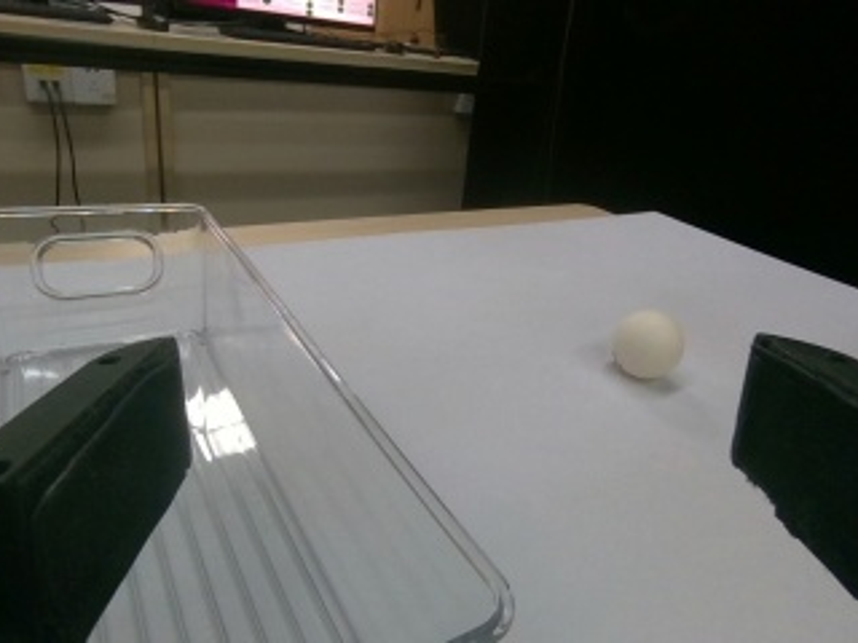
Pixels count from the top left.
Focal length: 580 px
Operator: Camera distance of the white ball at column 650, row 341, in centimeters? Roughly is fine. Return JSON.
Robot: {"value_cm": 32}
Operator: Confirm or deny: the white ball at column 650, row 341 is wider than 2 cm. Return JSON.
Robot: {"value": true}
